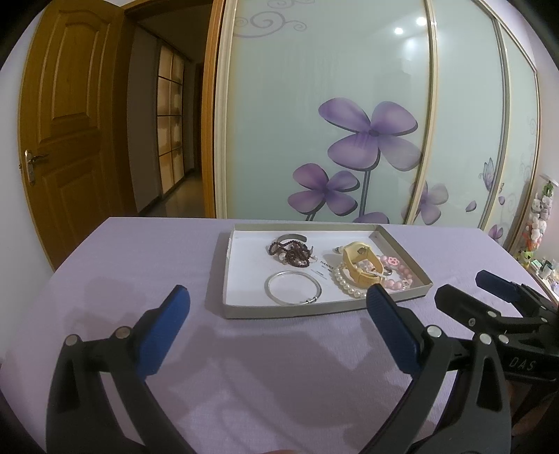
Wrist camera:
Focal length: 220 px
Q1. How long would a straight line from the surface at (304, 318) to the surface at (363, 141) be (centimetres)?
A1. Around 69.0 cm

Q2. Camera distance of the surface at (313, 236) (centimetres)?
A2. Around 40.4 cm

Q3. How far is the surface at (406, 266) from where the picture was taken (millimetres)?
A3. Around 319 mm

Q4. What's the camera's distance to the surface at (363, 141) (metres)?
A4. Around 0.702 m

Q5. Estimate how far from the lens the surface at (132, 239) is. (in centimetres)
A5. Around 35.5 cm

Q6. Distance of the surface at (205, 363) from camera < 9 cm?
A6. No

